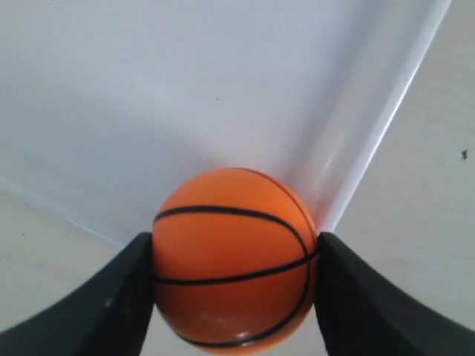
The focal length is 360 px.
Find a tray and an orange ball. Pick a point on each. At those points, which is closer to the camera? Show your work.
Tray: at (185, 90), depth: about 15.2 cm
Orange ball: at (233, 259), depth: about 9.8 cm
Compare the depths: 9.8 < 15.2
Closer to the camera: orange ball
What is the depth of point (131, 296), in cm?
9.0
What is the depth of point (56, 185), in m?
0.172
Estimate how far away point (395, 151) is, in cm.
13.9
